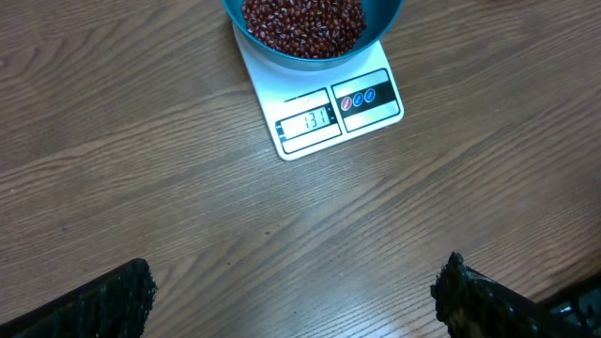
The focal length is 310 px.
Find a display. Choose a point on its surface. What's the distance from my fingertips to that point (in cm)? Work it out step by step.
Where the fingertips would meet: at (298, 277), depth ≈ 9.5 cm
Display: at (310, 121), depth ≈ 33.7 cm
Forward = object depth - fingertip depth = 33.7 - 9.5 = 24.2 cm
Right of the fingertips ≈ 1.1 cm
Down from the fingertips ≈ -8.7 cm
Total distance = sqrt(forward^2 + right^2 + down^2) = sqrt(24.2^2 + 1.1^2 + (-8.7)^2) = 25.7 cm
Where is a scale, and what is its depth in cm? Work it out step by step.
Location: (332, 104)
Edge pixels: (257, 95), (383, 49)
Span in pixels = sqrt((383 - 257)^2 + (95 - 49)^2) = 134 px
Physical span ≈ 15.2 cm
Distance = focal length * physical span / span in pixels = 310 * 15.2 / 134 = 35.2 cm
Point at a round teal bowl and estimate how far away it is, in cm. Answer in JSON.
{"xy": [380, 24], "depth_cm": 28.6}
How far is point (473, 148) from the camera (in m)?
0.37
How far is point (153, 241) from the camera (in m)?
0.33
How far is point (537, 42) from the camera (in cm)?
38.6
